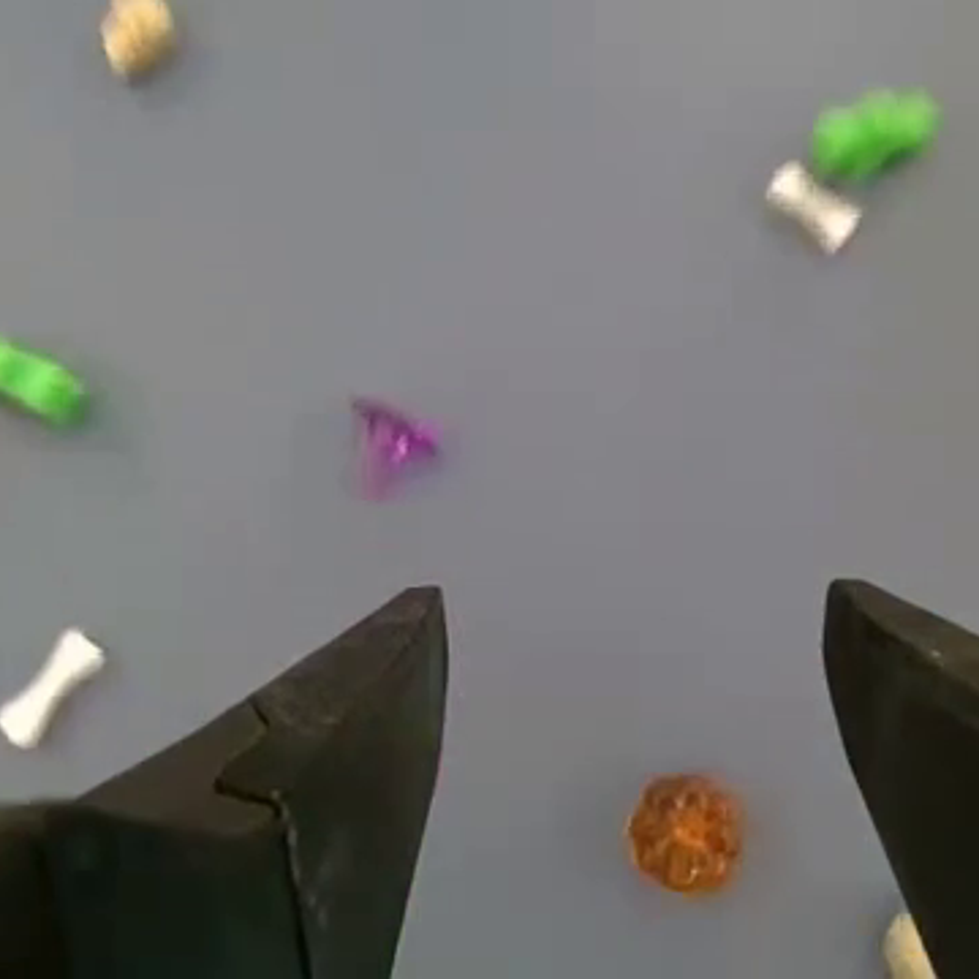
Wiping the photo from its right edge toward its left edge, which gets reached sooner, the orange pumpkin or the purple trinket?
the orange pumpkin
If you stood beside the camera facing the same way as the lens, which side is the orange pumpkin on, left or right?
right
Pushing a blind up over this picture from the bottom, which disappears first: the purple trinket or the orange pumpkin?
the orange pumpkin
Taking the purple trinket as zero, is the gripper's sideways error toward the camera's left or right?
right
